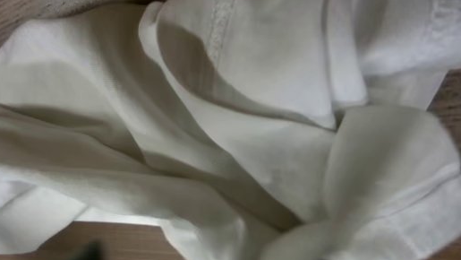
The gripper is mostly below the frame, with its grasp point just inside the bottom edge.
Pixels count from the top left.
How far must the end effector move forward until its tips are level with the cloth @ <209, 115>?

0.9 inches forward.

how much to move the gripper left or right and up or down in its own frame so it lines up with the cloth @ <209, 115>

0.1 inches right / 1.5 inches up.

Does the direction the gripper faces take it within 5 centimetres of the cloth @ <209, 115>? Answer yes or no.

yes

